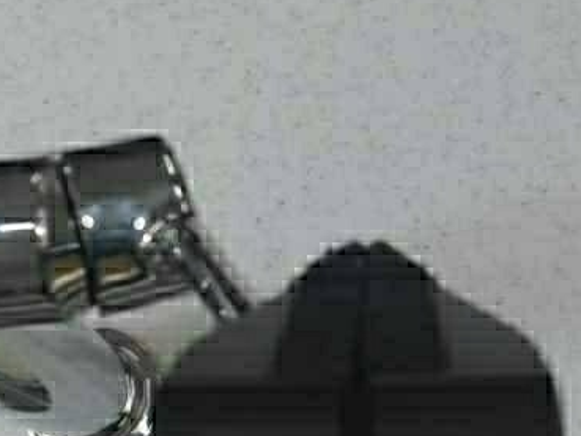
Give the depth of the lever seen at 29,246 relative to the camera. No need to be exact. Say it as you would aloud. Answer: twenty-one centimetres
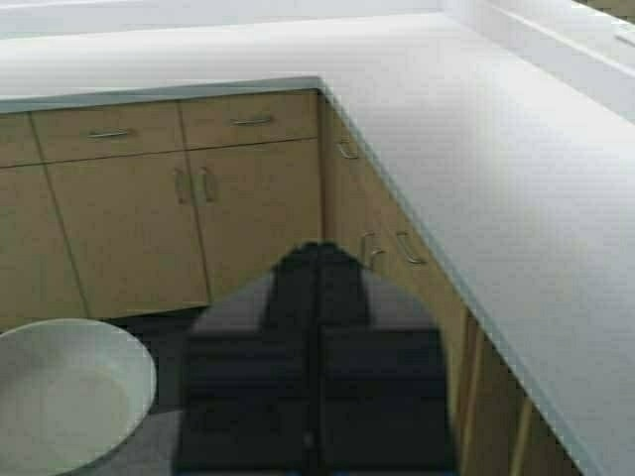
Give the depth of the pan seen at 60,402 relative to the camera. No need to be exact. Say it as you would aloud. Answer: fifty centimetres
